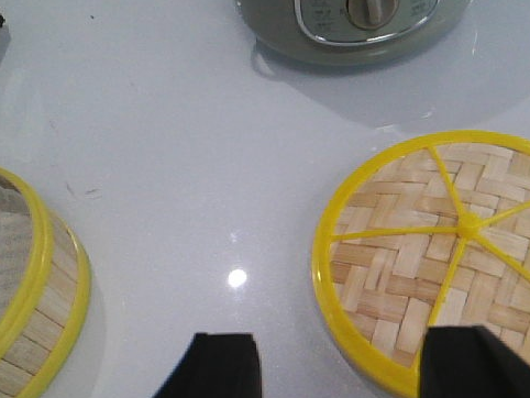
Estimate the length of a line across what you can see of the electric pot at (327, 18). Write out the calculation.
Physical size ≈ 20.0 cm
Opposite edges: (243, 18), (459, 18)
Size in the image = 459 - 243 = 216 px
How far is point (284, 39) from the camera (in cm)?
49.4
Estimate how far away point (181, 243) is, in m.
0.44
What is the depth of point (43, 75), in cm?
58.6
